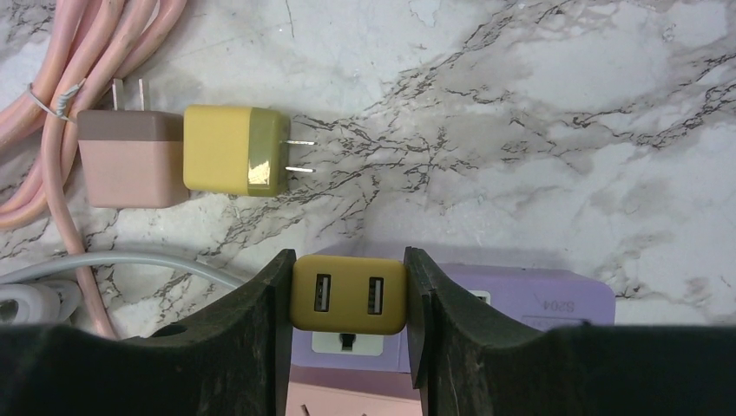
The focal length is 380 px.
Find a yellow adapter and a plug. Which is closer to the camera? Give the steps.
Yellow adapter: at (236, 136), depth ~ 17.0 cm
Plug: at (348, 289), depth ~ 12.1 cm
Comparison: 12.1 < 17.0
Closer to the camera: plug
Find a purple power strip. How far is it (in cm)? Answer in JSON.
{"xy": [548, 298], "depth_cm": 17.8}
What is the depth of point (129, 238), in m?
0.20
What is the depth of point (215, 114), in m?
0.17
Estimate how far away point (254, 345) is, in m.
0.08
